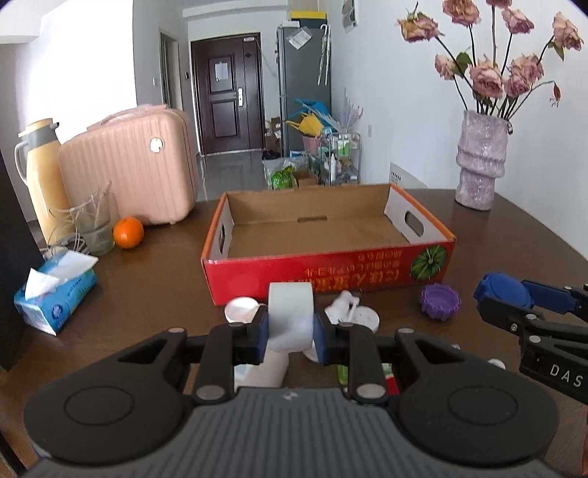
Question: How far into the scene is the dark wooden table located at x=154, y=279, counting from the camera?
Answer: Along the camera's viewing axis, the dark wooden table located at x=154, y=279 is 387 millimetres out.

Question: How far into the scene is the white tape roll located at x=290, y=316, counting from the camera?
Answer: Along the camera's viewing axis, the white tape roll located at x=290, y=316 is 137 millimetres out.

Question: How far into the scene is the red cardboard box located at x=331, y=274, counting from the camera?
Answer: Along the camera's viewing axis, the red cardboard box located at x=331, y=274 is 326 millimetres out.

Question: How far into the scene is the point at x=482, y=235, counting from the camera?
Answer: Along the camera's viewing axis, the point at x=482, y=235 is 468 millimetres out.

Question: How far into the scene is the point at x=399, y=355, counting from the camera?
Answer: Along the camera's viewing axis, the point at x=399, y=355 is 86 millimetres out.

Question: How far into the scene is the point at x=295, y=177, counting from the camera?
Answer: Along the camera's viewing axis, the point at x=295, y=177 is 2517 millimetres out.

